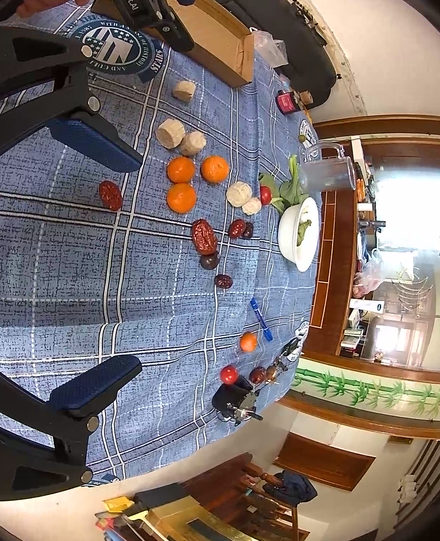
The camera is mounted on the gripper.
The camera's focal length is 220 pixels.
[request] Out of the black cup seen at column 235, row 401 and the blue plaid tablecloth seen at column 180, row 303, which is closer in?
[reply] blue plaid tablecloth
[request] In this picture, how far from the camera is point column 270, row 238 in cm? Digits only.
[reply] 40.8
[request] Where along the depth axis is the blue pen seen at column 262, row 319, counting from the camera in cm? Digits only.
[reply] 40.2
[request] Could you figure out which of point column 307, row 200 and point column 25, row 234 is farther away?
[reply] point column 307, row 200
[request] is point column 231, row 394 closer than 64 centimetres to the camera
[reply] yep
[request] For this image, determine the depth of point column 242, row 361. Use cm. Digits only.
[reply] 37.2
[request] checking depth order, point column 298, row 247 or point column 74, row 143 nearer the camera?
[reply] point column 74, row 143
